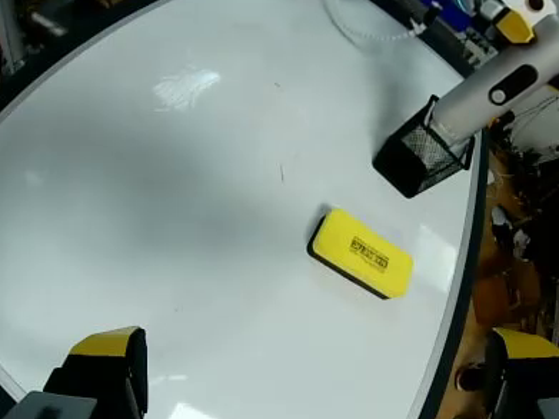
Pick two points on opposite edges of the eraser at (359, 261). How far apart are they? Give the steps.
Real size ≈ 5.3 cm
Opposite edges: (349, 278), (377, 234)
Size in pixels = √((377 − 349)² + (278 − 234)²) = 52 px
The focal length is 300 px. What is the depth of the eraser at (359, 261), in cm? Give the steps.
Distance from the camera = focal length × real size ÷ size in pixels = 300 × 5.3 ÷ 52 = 30.6 cm
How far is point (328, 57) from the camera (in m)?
0.421
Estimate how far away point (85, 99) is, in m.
0.240
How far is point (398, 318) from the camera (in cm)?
30.6
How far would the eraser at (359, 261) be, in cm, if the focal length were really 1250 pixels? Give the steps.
Distance from the camera = focal length × real size ÷ size in pixels = 1250 × 5.3 ÷ 52 = 127.4 cm
